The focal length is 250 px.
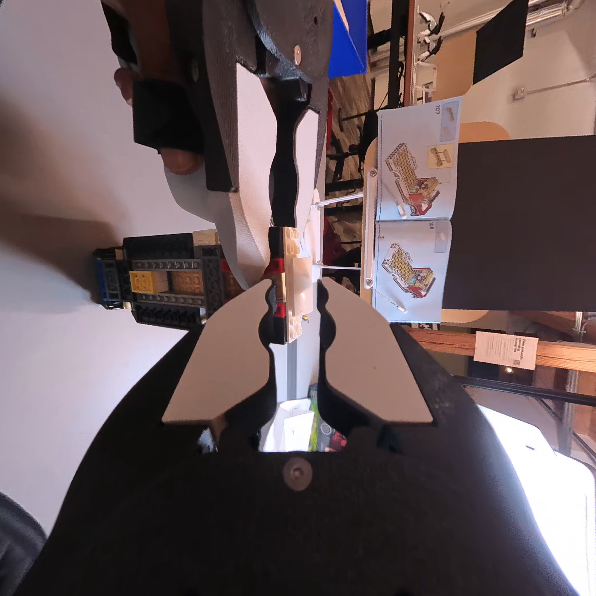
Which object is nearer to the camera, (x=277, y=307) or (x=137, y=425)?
(x=137, y=425)

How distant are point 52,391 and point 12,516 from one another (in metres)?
0.076

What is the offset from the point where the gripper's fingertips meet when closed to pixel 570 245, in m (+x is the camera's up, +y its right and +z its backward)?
(0.080, 0.457, -0.275)

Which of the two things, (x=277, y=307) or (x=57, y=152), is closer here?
(x=277, y=307)

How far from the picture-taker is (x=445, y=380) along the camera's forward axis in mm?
73

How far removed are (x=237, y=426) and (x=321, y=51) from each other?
0.164m

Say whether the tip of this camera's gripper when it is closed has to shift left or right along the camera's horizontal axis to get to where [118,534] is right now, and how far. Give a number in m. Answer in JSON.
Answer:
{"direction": "left", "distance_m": 0.030}

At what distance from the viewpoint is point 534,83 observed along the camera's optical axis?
136.49 inches

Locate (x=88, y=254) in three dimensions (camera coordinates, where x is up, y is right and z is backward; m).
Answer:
(0.036, -0.170, -0.203)

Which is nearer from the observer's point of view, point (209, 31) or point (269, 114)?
point (209, 31)

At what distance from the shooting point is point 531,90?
3.481m

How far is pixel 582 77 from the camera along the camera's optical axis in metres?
3.257

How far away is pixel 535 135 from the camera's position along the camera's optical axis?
351.0cm

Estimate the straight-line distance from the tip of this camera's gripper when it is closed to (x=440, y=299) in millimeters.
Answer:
415

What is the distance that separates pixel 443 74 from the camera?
5.239 ft

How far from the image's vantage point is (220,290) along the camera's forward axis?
150mm

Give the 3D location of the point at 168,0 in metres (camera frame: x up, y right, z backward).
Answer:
(0.088, -0.038, -0.074)

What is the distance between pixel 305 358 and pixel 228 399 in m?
0.568

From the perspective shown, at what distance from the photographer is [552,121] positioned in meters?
3.420

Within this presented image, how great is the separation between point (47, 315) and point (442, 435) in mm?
251

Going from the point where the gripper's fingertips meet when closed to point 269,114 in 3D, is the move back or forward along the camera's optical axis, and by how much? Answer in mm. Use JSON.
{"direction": "back", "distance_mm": 40}

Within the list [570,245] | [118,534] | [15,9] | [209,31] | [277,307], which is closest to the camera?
[118,534]

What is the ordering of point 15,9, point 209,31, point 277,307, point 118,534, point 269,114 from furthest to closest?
point 15,9
point 277,307
point 269,114
point 209,31
point 118,534

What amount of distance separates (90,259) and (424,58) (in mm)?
2692

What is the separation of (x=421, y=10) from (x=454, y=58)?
3418 mm

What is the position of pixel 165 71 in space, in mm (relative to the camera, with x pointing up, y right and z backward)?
(81, -47, -89)

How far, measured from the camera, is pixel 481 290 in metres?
0.450
